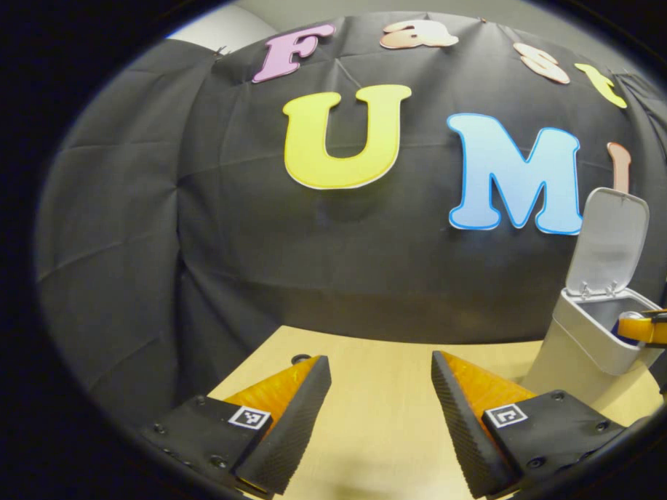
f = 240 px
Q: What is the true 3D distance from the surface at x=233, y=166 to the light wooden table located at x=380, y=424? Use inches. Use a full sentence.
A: The vector from the surface at x=233, y=166 to the light wooden table located at x=380, y=424 has a length of 33.2 in.
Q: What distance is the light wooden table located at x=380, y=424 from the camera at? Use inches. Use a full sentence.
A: The camera sees the light wooden table located at x=380, y=424 at a depth of 13.1 in.
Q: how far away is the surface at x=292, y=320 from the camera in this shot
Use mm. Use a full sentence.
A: Relative to the camera, the surface at x=292, y=320 sits at a depth of 694 mm.
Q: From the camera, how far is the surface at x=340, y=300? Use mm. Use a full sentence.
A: The surface at x=340, y=300 sits 616 mm from the camera.
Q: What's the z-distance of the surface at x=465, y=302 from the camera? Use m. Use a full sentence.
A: The camera sees the surface at x=465, y=302 at a depth of 0.500 m.
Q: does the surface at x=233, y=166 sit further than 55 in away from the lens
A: no
